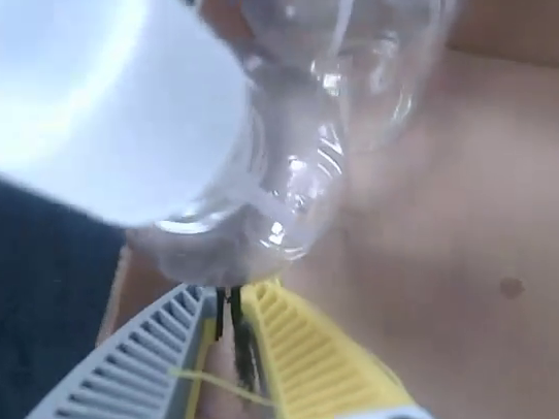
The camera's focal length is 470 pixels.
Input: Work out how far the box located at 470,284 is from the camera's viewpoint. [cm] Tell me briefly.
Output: Maybe 14.8 centimeters.
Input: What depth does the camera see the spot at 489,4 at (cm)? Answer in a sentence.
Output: I'd estimate 12.9 centimeters.
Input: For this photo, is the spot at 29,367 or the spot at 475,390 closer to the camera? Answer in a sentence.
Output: That would be the spot at 475,390.
